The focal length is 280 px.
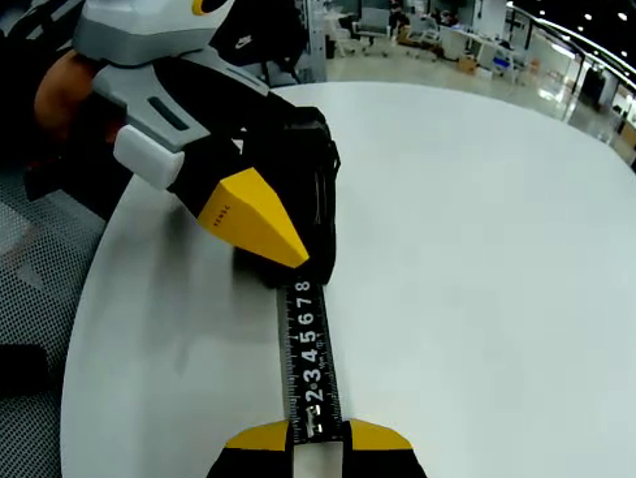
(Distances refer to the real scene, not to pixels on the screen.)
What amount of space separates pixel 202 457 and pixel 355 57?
3.889 m

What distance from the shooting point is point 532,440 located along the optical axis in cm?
9.1

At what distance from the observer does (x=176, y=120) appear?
10.4 cm

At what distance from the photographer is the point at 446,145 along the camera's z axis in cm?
27.1

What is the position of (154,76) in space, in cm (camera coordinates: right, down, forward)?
(-8.2, -8.9, 10.6)

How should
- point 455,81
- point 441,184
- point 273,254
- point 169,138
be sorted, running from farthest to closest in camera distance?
1. point 455,81
2. point 441,184
3. point 273,254
4. point 169,138

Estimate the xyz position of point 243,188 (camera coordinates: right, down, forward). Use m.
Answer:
(-0.031, -0.022, 0.114)

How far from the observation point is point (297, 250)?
0.398ft

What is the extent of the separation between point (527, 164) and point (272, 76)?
917 mm

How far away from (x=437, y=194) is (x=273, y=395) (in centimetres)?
19.5

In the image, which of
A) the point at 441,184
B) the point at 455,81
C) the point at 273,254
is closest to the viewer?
the point at 273,254

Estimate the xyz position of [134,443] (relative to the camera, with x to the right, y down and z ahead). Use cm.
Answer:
(-11.1, 11.4, 10.1)

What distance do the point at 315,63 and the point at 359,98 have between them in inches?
24.64

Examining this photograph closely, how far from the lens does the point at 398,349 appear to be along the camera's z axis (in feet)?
0.451

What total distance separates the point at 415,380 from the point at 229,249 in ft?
0.485

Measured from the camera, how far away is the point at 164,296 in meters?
0.167

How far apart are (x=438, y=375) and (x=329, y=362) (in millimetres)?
65

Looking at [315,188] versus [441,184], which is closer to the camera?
[315,188]

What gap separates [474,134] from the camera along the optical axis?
296 millimetres

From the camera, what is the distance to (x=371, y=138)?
10.77 inches

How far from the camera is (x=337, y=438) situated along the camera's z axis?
0.304ft

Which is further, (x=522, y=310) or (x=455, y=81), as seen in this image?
(x=455, y=81)

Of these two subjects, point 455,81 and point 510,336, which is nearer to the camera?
point 510,336
